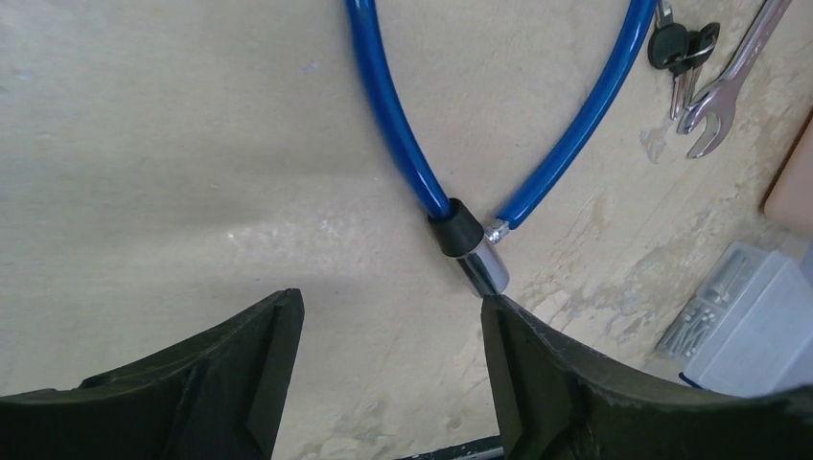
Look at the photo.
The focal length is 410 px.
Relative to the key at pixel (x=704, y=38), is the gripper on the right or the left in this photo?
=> left
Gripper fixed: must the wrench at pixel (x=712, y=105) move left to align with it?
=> yep
